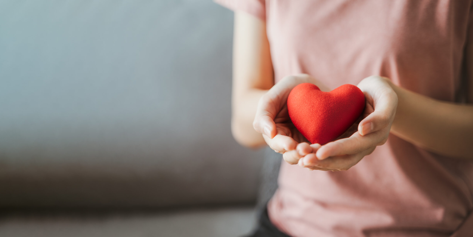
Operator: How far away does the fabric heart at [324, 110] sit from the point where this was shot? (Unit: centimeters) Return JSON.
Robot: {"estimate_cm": 40.8}
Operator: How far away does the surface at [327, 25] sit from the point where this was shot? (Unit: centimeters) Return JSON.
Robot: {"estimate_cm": 52.7}
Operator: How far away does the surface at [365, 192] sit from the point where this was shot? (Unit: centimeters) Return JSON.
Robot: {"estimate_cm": 53.5}
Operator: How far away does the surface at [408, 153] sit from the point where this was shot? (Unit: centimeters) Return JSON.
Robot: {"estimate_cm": 52.4}
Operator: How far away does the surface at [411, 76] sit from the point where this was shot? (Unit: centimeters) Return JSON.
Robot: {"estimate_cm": 50.3}
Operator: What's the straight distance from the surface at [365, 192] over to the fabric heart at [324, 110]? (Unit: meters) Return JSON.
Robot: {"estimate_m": 0.205}
